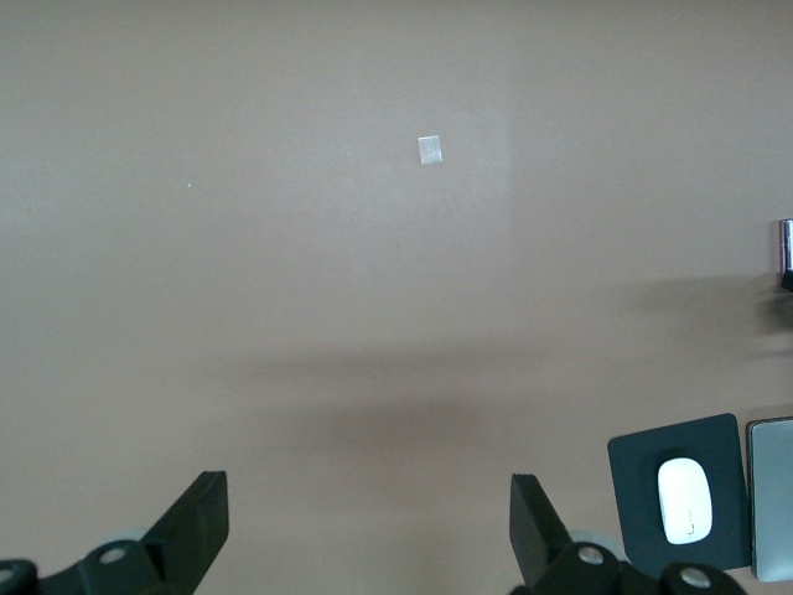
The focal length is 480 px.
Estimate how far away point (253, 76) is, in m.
0.535
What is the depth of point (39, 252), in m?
0.556
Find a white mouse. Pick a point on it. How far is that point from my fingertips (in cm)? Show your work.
Where the fingertips would meet: at (370, 484), depth: about 16.4 cm
White mouse: at (683, 500), depth: about 57.4 cm
Ahead = object depth - fingertip depth = 57.4 - 16.4 = 41.0 cm
Right of the fingertips: about 35.2 cm
Down from the fingertips: about 17.6 cm
Total distance = sqrt(ahead^2 + right^2 + down^2) = sqrt(41.0^2 + 35.2^2 + 17.6^2) = 56.8 cm
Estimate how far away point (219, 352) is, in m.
0.572
